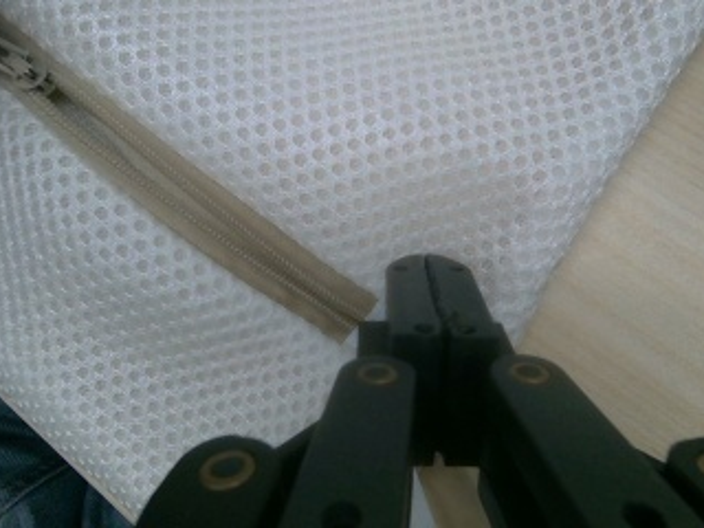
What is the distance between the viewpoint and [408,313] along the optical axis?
0.08m

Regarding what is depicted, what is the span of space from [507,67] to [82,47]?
0.10 metres

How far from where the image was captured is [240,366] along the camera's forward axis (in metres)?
0.10

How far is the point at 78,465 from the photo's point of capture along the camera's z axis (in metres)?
0.12

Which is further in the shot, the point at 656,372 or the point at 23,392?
the point at 23,392

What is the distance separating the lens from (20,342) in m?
0.14

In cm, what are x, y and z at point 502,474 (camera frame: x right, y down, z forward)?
(2.0, 2.8, 6.3)

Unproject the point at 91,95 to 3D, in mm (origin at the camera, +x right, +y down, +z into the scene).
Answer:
(-60, -39, 113)

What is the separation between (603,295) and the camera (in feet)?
0.35

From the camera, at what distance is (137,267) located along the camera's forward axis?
0.11 m

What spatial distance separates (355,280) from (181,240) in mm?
39

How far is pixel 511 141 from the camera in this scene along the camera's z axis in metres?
0.11

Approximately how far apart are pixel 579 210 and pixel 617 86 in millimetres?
31

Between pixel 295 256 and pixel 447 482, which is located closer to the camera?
pixel 447 482

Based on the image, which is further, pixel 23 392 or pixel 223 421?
pixel 23 392

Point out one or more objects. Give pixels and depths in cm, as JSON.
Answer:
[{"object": "zipper", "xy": [179, 181], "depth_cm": 10.7}]

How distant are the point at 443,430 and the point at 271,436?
0.04 m

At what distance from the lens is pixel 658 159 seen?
0.11 m
